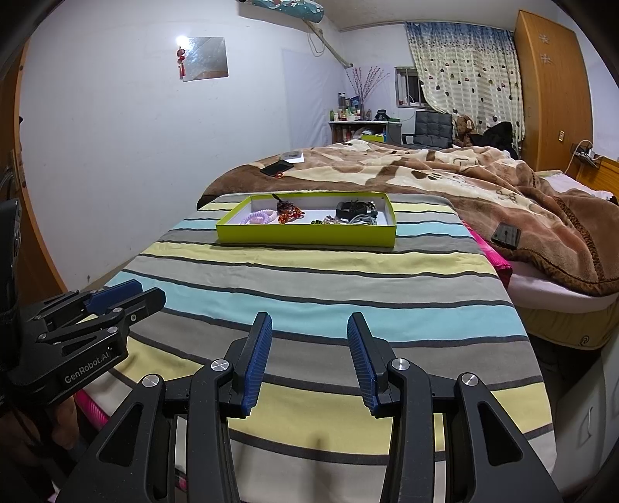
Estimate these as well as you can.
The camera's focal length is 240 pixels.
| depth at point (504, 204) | 59.1 cm. |
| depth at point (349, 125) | 245.9 cm. |
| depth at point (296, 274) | 28.5 cm. |
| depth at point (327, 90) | 224.1 cm. |
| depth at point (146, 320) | 22.7 cm. |
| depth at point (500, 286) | 22.1 cm. |
